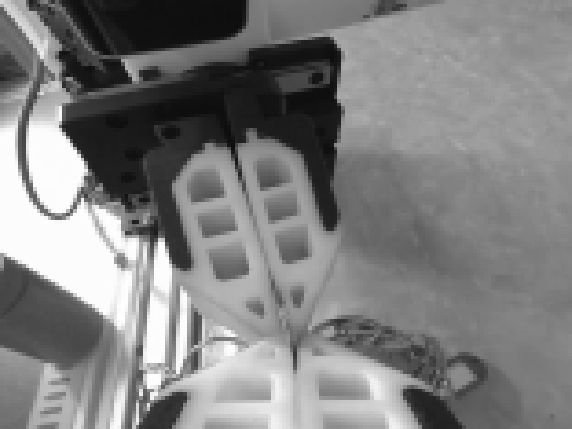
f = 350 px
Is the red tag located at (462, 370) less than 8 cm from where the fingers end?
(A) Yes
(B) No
(B) No

